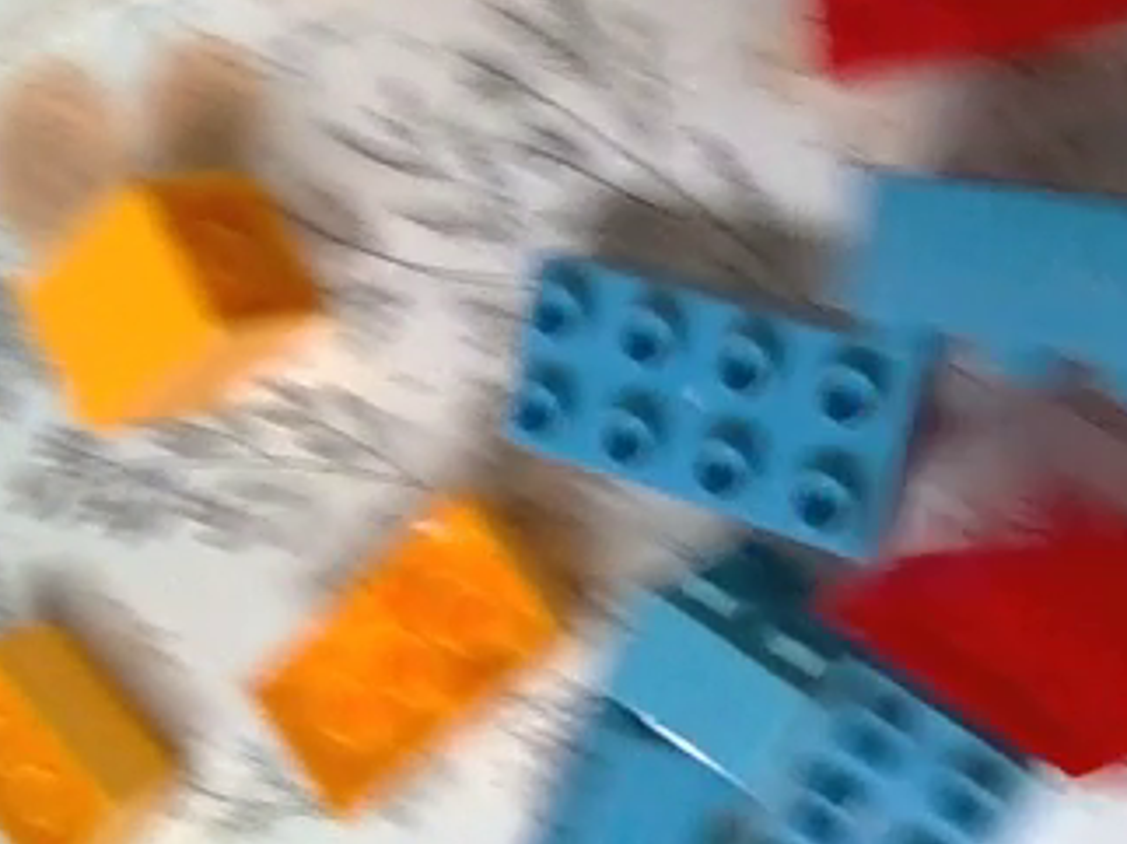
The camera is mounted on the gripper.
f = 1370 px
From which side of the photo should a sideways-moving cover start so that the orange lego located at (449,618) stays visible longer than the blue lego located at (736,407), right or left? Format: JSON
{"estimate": "right"}

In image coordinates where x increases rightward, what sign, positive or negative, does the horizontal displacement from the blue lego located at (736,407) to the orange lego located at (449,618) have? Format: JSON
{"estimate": "negative"}

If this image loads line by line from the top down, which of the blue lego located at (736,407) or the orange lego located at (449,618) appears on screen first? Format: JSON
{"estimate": "the blue lego"}

